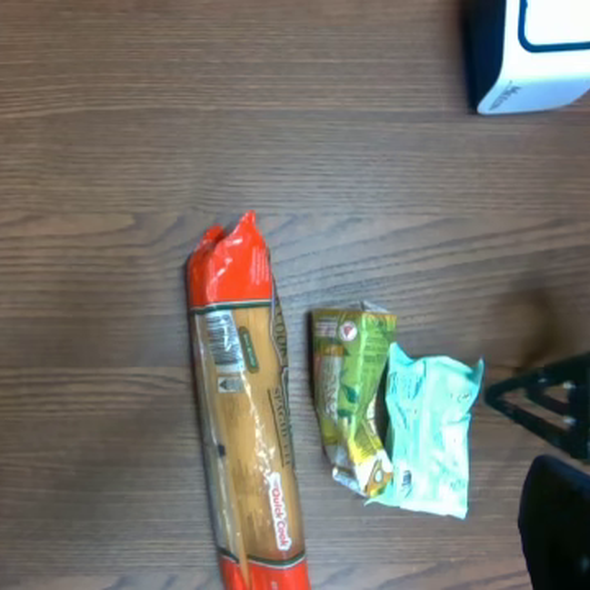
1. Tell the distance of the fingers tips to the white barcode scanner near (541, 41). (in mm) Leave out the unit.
440
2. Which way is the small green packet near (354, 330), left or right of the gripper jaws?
right
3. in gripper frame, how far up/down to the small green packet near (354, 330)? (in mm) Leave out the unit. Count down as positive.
115
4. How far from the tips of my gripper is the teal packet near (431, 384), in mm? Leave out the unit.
351
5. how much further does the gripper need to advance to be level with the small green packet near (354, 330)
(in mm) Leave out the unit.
258
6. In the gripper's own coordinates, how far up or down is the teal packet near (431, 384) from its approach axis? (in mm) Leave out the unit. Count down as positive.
168
